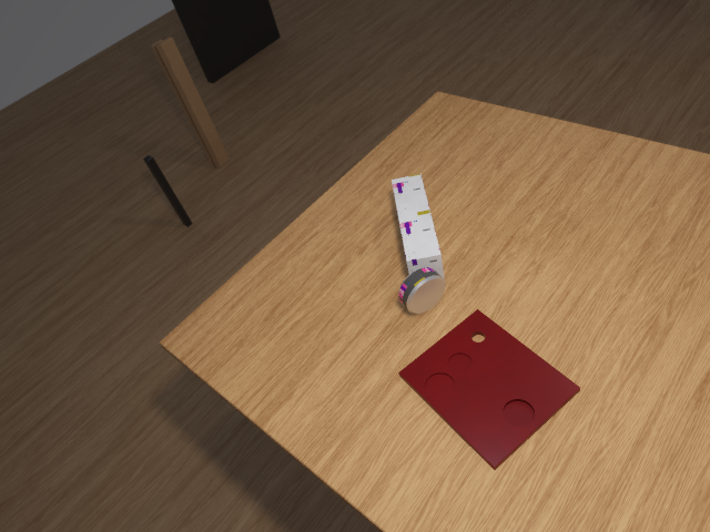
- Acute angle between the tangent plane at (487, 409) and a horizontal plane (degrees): 0 degrees
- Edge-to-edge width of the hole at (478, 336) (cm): 2.3 centimeters
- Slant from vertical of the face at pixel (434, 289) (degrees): 0 degrees
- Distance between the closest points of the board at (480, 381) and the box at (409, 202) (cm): 9.0 centimeters
